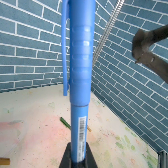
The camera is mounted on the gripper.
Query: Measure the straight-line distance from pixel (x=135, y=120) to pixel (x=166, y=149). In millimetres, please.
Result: 217
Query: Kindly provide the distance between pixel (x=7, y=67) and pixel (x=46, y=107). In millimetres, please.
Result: 239
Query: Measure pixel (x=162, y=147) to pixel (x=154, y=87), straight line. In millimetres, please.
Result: 358
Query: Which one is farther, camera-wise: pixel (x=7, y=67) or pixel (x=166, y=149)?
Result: pixel (x=166, y=149)
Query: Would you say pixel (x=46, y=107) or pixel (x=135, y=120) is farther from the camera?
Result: pixel (x=135, y=120)
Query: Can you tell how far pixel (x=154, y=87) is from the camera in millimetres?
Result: 609
